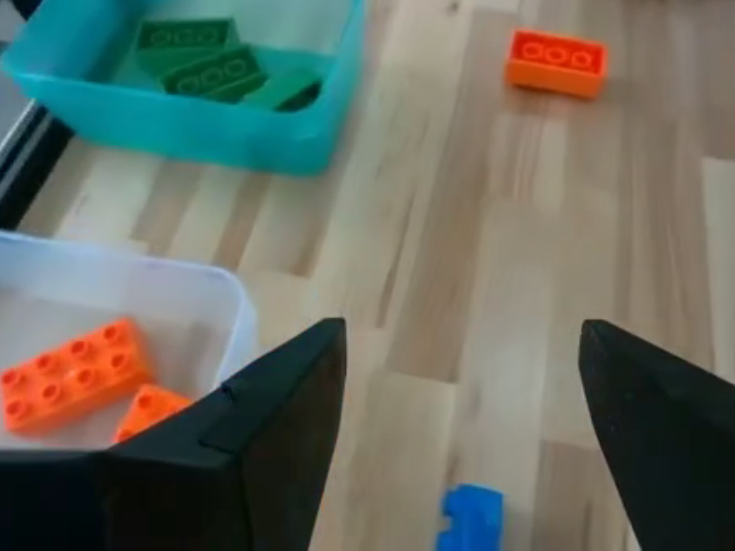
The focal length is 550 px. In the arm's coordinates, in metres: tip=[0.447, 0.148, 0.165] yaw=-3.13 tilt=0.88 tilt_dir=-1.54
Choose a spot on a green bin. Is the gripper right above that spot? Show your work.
Green bin: at (301, 44)
Where the gripper would land: (455, 478)
Error right in the image: about -0.101 m
Error up in the image: about 0.288 m
Image right, in the arm's axes = (cos(yaw), sin(yaw)) = (cos(-3.13), sin(-3.13)) = (-1.000, -0.012)
Image up, in the arm's axes = (-sin(yaw), cos(yaw)) = (0.012, -1.000)
Move = error right * image right + error up * image up = -0.101 * (-1.000, -0.012) + 0.288 * (0.012, -1.000) = (0.104, -0.287) m
Goal = tip + move = (0.447, 0.148) + (0.104, -0.287) = (0.551, -0.139) m
Distance to move = sqrt(0.104^2 + (-0.287)^2) = 0.305 m
Lined up (within 0.02 m)? 0.305 >= 0.02, so no
